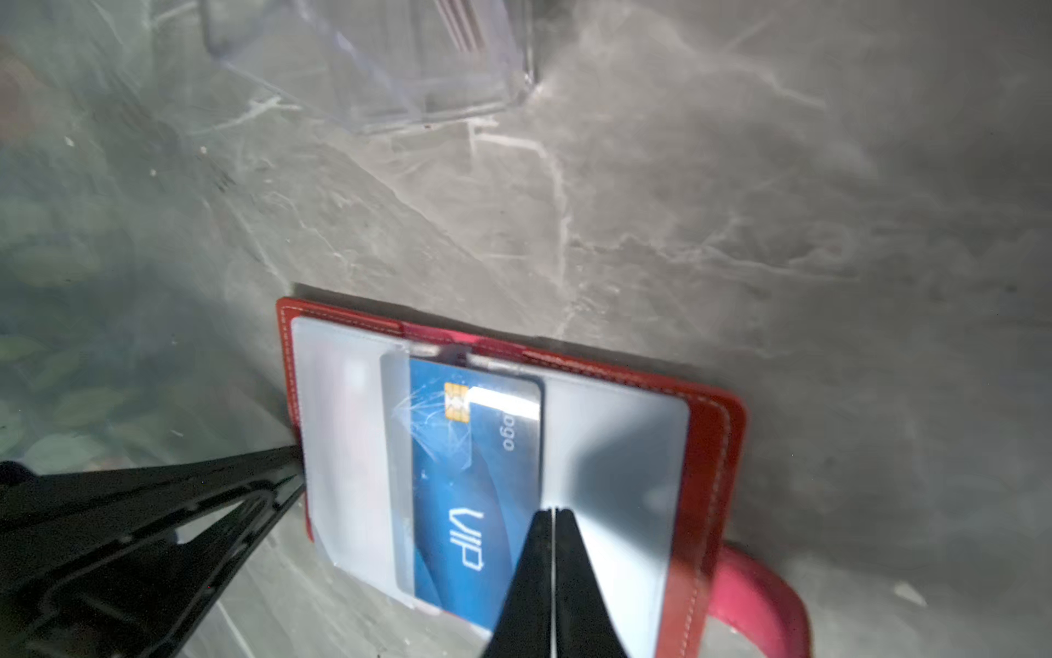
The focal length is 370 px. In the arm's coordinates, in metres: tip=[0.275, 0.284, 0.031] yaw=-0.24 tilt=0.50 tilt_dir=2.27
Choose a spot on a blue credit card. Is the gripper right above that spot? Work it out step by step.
Blue credit card: pixel (473, 412)
Going straight down, the gripper lands at: (563, 496)
Offset right in the image ≈ -0.028 m
Offset up in the image ≈ 0.021 m
Image right, in the arm's axes = (cos(yaw), sin(yaw)) = (cos(-0.24), sin(-0.24)) = (0.971, -0.238)
Image up, in the arm's axes = (-sin(yaw), cos(yaw)) = (0.238, 0.971)
Move = offset right * image right + offset up * image up = -0.028 * (0.971, -0.238) + 0.021 * (0.238, 0.971) = (-0.022, 0.027) m
Target = tip + move = (0.275, 0.284) + (-0.022, 0.027) = (0.253, 0.311) m
Distance to move = sqrt((-0.022)^2 + 0.027^2) = 0.035 m
Lined up (within 0.02 m)? 0.035 >= 0.02, so no
